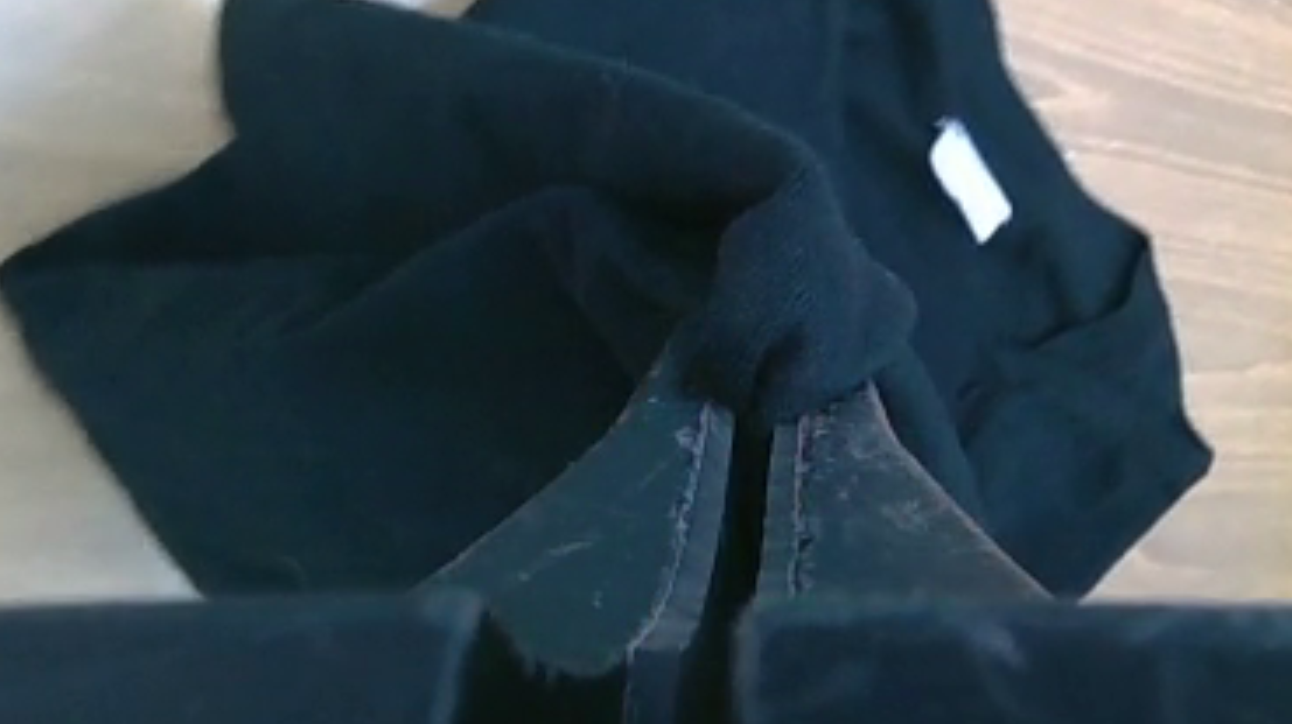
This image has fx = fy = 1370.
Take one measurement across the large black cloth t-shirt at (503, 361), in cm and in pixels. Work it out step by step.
Real size: about 25.8 cm
Edge pixels: (151, 524), (1032, 118)
Size in pixels = sqrt((1032 - 151)^2 + (524 - 118)^2) = 970 px
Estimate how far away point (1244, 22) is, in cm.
47.7
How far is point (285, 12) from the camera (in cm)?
26.5
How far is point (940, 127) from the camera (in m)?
0.391
